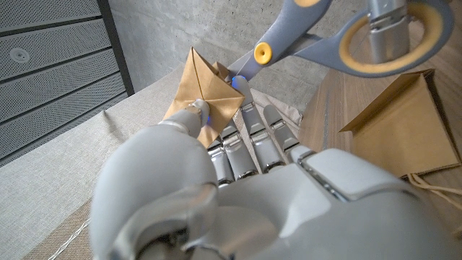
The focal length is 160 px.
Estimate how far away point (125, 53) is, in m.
1.40
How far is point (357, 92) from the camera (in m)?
0.39
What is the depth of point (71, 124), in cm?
125.7
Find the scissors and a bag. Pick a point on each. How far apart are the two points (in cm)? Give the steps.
Scissors: at (339, 40), depth ≈ 11.1 cm
Bag: at (203, 95), depth ≈ 12.3 cm
Gap across the image ≈ 10.1 cm
Depth gap = 12.3 - 11.1 = 1.2 cm
Straight-line distance = √(gap across the image² + depth gap²) = √(10.1² + 1.2²) = 10.2 cm
